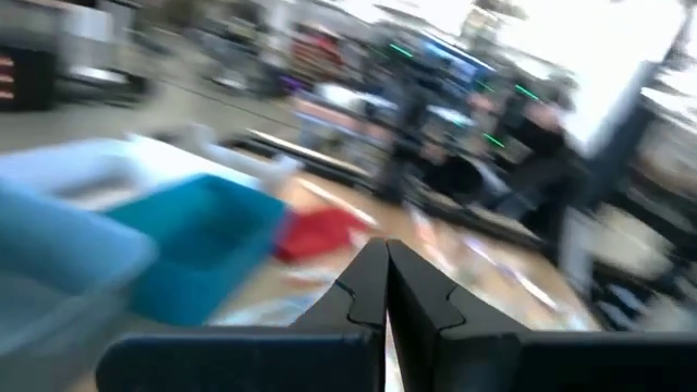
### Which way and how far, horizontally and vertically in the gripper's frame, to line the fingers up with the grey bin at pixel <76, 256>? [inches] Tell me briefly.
Go 9.2 in left and 3.3 in down.

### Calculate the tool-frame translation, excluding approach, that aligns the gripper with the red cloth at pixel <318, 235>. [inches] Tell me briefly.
It's 2.3 in left and 6.7 in down.

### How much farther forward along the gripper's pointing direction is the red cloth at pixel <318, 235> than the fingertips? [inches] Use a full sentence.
The forward distance from the fingertips along the gripper's pointing direction to the red cloth at pixel <318, 235> is 14.5 in.

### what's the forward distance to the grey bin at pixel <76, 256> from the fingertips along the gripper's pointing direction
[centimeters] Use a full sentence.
Counting only the direction the gripper points, the grey bin at pixel <76, 256> is ahead of the jaw tips by 15.3 cm.

